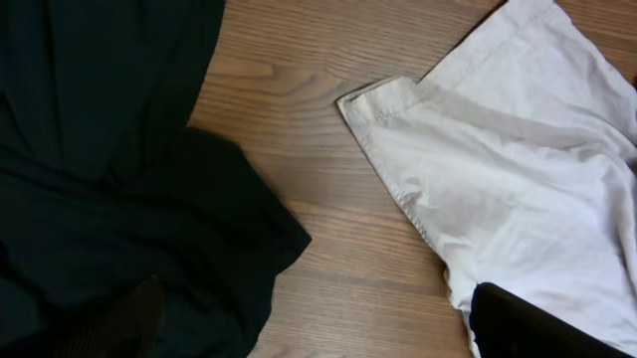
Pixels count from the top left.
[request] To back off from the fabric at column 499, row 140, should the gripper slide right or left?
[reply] Left
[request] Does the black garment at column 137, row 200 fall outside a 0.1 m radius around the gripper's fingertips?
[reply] Yes
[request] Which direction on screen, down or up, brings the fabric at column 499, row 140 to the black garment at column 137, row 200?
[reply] Down
